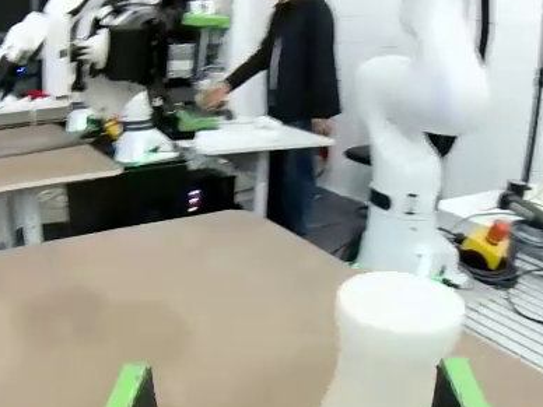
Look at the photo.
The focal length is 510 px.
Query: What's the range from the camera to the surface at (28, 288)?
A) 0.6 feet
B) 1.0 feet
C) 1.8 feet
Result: C)
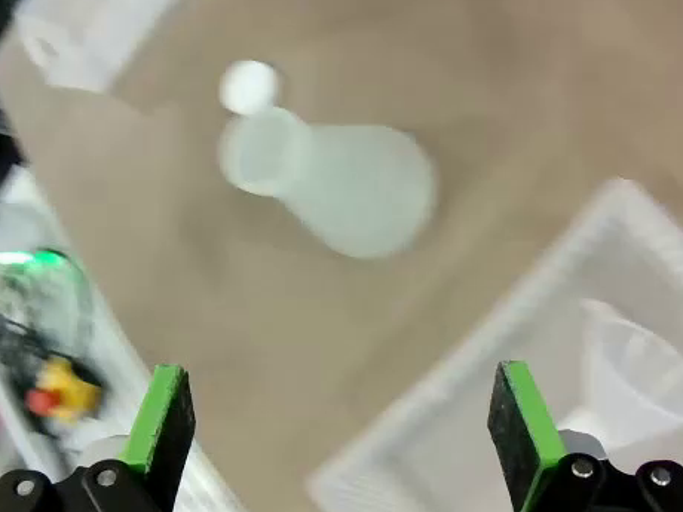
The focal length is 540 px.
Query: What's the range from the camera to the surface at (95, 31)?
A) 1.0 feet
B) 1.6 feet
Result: B)
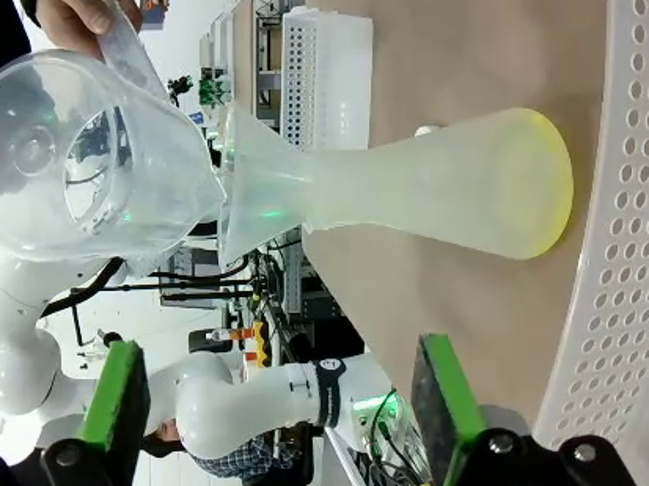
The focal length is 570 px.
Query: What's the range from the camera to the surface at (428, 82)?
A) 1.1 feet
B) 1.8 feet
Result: B)
